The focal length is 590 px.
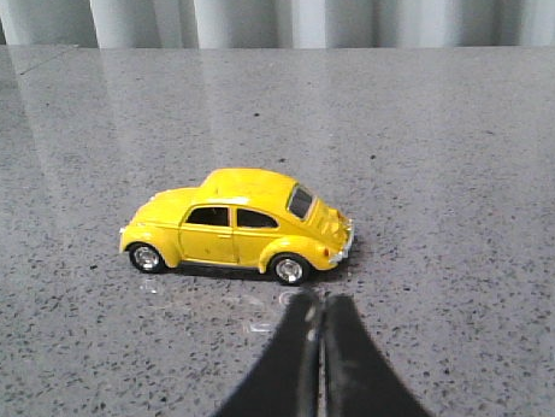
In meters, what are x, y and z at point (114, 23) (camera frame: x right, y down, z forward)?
(-0.188, -0.215, 0.694)

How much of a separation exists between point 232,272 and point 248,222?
0.102 ft

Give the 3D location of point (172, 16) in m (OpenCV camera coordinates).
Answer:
(-0.123, -0.226, 0.696)

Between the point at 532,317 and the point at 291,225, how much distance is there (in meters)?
0.107

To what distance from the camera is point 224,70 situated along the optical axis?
59.1cm

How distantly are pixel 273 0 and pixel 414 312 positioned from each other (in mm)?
520

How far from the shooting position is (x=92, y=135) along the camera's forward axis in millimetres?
451

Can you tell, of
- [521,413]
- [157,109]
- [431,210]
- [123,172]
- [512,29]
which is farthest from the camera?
[512,29]

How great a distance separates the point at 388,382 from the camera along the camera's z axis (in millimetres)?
82

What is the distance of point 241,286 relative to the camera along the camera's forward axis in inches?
10.72

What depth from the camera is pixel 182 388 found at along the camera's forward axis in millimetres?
221

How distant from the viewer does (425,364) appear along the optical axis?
220 mm

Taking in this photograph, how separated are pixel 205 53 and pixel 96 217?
1.190 ft

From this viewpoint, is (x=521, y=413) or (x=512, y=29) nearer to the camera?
(x=521, y=413)

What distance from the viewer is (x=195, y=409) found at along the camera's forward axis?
0.212 m

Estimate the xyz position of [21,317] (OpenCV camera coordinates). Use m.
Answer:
(-0.108, 0.046, 0.266)

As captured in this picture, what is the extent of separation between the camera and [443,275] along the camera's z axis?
0.266 m

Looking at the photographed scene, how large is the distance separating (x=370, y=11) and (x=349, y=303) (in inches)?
23.93

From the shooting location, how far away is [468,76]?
20.55 inches

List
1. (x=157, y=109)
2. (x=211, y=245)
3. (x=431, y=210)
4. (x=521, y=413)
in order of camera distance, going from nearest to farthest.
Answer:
(x=521, y=413) → (x=211, y=245) → (x=431, y=210) → (x=157, y=109)

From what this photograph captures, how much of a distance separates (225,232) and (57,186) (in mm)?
161

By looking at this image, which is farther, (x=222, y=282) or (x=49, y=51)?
(x=49, y=51)

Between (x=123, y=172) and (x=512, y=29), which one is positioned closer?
(x=123, y=172)
